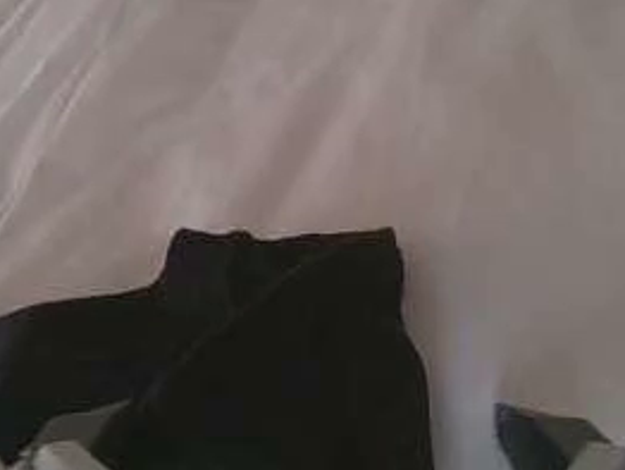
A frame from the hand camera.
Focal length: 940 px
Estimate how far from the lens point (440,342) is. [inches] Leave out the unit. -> 9.7
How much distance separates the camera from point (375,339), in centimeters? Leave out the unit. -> 23.7
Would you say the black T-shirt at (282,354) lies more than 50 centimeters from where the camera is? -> no
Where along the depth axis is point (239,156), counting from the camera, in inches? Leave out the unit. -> 14.6
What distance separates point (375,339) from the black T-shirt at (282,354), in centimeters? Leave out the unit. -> 2.5
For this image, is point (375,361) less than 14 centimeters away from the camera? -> no
